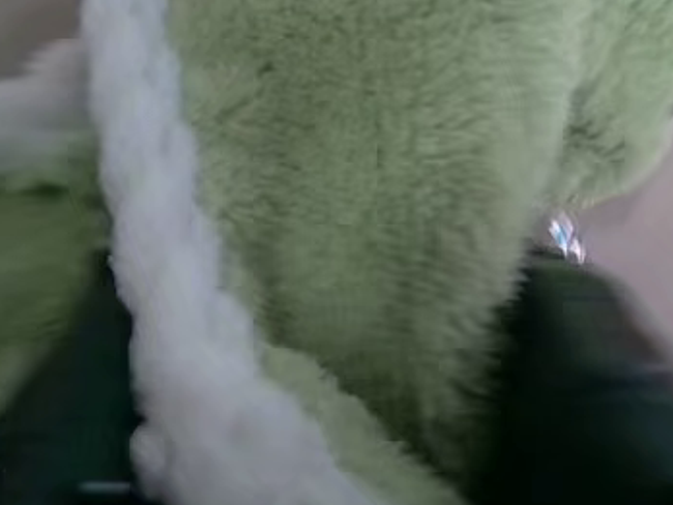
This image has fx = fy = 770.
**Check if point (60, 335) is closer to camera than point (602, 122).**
yes

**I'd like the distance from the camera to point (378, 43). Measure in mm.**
74

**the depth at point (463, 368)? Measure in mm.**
74

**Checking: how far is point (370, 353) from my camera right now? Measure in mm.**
72

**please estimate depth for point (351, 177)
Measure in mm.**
72

